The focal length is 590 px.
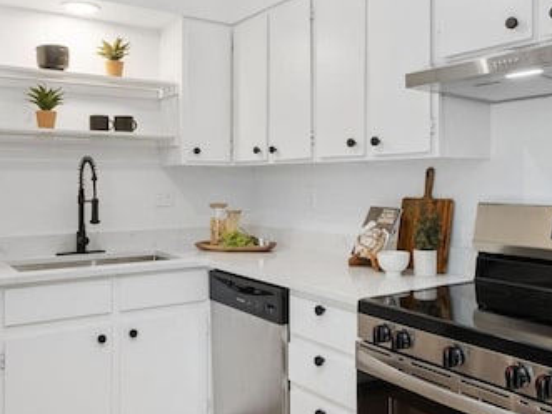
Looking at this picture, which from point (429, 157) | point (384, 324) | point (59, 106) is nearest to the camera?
point (384, 324)

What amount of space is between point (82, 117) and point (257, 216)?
1.18 meters

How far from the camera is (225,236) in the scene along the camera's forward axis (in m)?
3.25

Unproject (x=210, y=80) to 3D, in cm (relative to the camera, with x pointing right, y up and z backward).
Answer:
(-35, 68, -321)

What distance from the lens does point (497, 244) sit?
6.37 ft

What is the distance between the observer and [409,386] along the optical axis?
5.53 feet

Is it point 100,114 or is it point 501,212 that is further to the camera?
point 100,114

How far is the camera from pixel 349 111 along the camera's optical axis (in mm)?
2516

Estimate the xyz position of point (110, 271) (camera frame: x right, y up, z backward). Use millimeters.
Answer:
(-706, -275, -2545)

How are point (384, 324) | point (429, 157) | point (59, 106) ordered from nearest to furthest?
point (384, 324)
point (429, 157)
point (59, 106)

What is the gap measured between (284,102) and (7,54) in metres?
1.38

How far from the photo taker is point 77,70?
10.3 ft

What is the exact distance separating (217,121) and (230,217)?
1.91 feet

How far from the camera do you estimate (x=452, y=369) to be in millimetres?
1569

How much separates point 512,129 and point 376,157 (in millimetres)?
530

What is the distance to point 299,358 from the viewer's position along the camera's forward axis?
87.7 inches

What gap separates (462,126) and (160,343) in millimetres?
1602

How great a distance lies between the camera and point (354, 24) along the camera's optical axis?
2.48m

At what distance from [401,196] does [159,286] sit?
1169 millimetres

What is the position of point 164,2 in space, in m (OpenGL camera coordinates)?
(-0.57, 1.05, -3.06)

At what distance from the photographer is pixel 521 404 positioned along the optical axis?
54.7 inches

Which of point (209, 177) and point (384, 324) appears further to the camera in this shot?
point (209, 177)

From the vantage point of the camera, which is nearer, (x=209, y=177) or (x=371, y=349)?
(x=371, y=349)
